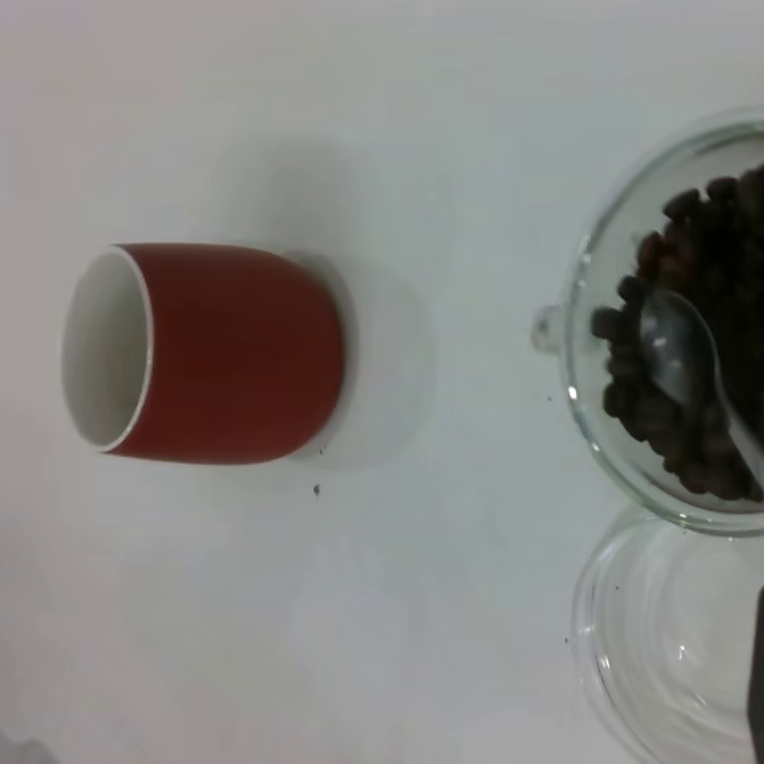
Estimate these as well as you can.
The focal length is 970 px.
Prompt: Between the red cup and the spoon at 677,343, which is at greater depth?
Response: The red cup

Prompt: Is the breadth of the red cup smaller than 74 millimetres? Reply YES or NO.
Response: NO

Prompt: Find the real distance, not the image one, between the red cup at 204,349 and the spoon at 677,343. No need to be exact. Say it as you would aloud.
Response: Two hundred eleven millimetres

